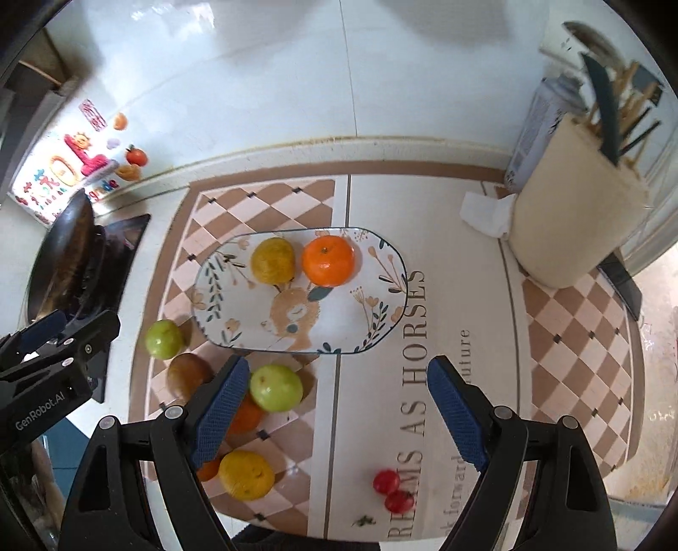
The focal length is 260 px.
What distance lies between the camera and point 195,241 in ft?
1.27

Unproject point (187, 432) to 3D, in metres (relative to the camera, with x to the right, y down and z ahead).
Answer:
(-0.047, 0.045, 0.063)

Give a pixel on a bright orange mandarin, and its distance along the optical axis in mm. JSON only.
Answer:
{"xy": [328, 260], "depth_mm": 281}

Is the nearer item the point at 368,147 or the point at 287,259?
the point at 287,259

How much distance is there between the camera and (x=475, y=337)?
280mm

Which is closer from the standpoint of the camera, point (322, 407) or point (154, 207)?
point (322, 407)

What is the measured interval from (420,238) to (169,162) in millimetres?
493

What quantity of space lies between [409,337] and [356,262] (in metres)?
0.11

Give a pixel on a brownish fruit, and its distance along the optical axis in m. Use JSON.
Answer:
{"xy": [186, 374], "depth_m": 0.249}

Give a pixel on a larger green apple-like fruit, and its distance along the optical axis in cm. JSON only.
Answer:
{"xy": [276, 388], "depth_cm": 24.0}

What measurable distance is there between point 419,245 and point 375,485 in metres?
0.30

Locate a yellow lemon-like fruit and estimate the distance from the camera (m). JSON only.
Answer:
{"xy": [247, 474], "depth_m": 0.203}

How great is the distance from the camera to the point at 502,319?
282mm

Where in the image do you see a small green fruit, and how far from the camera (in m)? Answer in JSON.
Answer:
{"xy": [163, 338], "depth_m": 0.282}

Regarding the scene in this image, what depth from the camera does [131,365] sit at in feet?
1.04

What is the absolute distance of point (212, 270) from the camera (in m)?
0.34

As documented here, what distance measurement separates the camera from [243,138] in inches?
14.67

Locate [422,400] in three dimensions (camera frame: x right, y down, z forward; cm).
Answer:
(9.4, 12.5, 26.2)

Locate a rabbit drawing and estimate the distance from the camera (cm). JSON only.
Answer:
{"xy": [294, 315], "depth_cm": 31.1}

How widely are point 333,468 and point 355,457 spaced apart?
2.8cm

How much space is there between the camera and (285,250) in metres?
0.29

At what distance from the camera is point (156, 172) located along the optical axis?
422 millimetres

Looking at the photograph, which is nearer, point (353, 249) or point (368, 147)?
point (353, 249)
